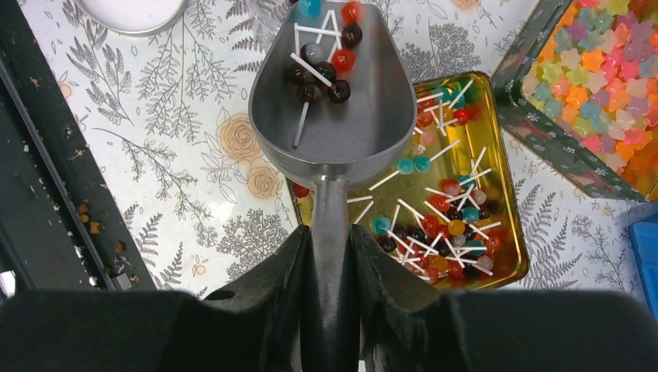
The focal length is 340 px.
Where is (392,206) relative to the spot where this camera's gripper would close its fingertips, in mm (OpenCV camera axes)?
(55, -3, 152)

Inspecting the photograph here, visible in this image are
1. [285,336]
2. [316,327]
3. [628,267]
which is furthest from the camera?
[628,267]

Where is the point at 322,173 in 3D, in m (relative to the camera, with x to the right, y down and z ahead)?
(-0.004, -0.007, 0.141)

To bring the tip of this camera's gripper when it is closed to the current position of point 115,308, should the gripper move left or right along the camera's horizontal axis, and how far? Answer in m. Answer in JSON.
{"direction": "left", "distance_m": 0.021}

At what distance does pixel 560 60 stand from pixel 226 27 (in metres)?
0.306

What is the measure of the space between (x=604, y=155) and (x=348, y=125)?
0.958 ft

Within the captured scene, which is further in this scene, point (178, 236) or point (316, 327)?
point (178, 236)

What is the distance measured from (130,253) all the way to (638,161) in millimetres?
480

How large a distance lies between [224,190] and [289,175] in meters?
0.147

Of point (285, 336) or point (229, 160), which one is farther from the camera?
point (229, 160)

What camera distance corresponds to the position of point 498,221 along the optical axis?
29.9 centimetres

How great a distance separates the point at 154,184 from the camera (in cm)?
27.2

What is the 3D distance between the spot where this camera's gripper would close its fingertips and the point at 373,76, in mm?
100

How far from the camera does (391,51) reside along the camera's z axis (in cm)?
18.9

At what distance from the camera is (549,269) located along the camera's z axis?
0.337 meters

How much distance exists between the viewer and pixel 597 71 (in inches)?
12.64

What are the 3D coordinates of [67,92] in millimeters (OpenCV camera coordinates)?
(-205, -76, 257)

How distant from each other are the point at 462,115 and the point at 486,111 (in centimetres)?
2.4

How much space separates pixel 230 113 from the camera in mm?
278

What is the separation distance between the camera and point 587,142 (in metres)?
0.322

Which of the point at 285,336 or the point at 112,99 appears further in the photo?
the point at 112,99

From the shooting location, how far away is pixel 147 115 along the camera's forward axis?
0.268m

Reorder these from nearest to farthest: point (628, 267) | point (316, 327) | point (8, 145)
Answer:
point (316, 327), point (8, 145), point (628, 267)

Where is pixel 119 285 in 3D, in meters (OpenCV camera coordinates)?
(-0.182, 0.082, 0.284)

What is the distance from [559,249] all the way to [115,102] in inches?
16.89

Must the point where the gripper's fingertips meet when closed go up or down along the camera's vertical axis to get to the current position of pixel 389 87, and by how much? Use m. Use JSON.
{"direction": "up", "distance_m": 0.074}

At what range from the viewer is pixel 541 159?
0.328 meters
